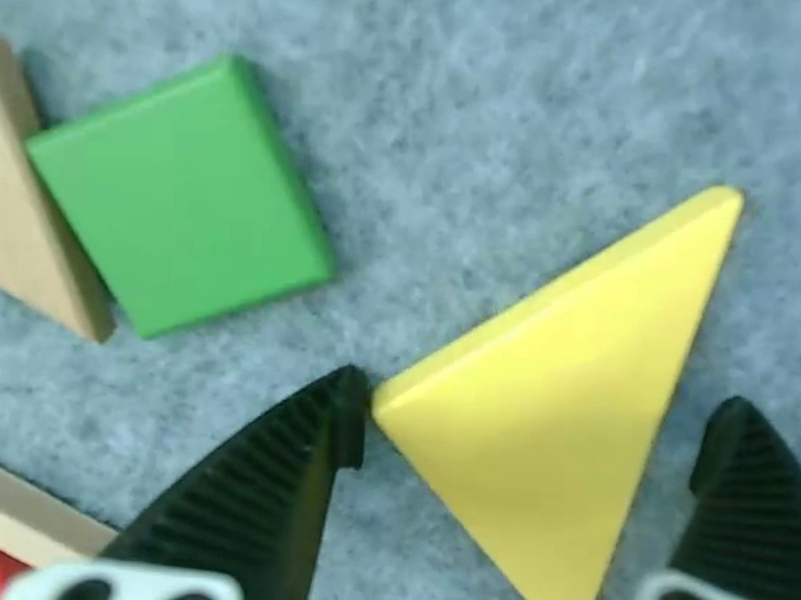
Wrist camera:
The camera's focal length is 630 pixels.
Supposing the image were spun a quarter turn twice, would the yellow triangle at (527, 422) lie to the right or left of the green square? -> left
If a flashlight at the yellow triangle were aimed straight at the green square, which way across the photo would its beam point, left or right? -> left
